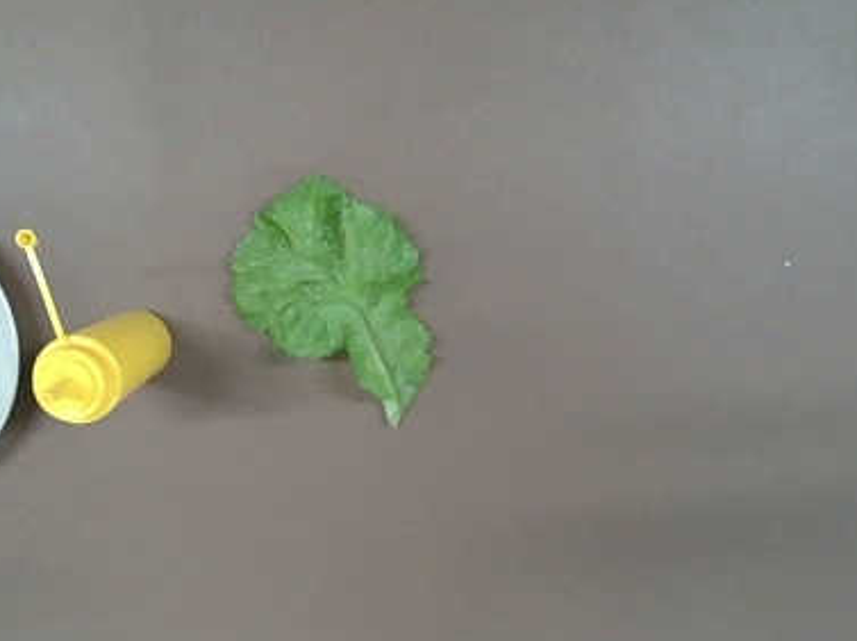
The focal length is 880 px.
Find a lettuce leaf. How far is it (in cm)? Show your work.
Location: (323, 267)
Opposite edges: (252, 228), (428, 344)
Apparent size = sqrt((428 - 252)^2 + (344 - 228)^2) = 211 px
True size: about 13.9 cm
Depth = focal length * true size / apparent size = 880 * 13.9 / 211 = 58.0 cm
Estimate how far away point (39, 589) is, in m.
0.633
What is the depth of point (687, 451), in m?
0.605
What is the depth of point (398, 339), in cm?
58.1
